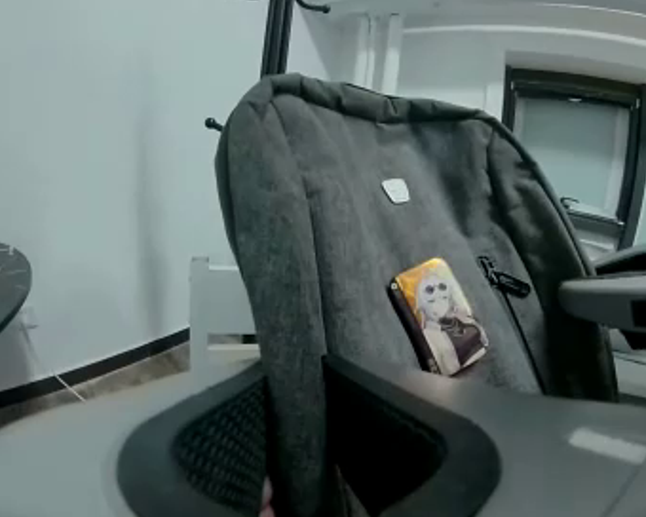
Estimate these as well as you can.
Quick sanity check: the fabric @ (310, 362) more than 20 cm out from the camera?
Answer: no
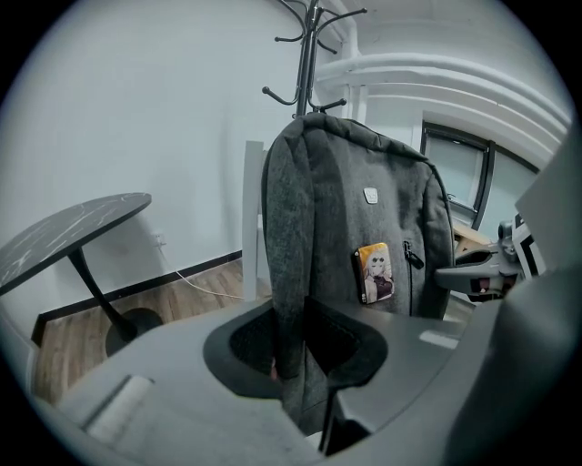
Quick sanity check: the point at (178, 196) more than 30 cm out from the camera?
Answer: yes
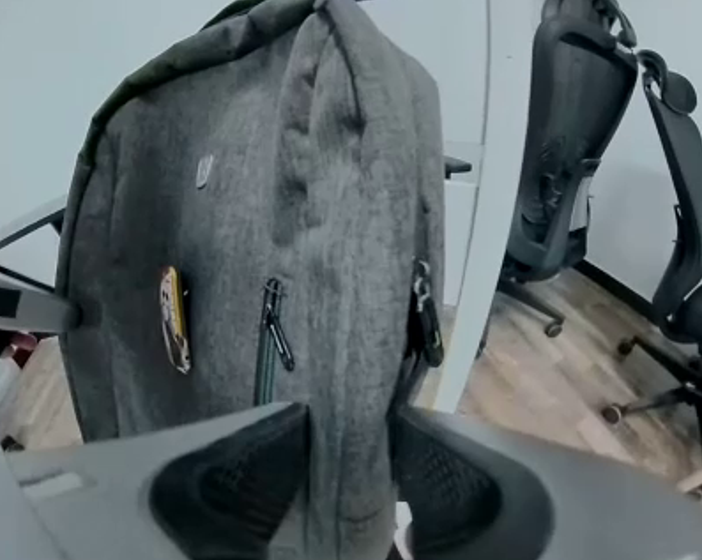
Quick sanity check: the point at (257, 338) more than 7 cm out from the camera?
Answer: yes
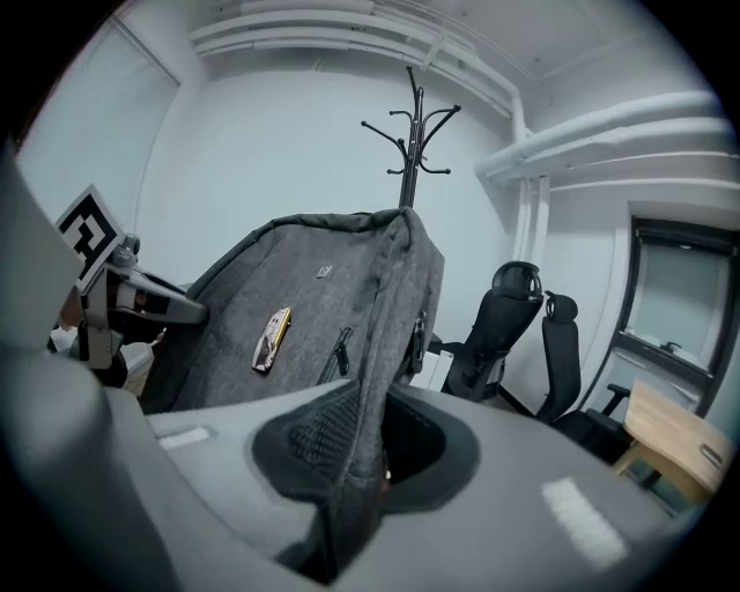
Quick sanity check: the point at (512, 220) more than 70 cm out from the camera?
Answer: yes
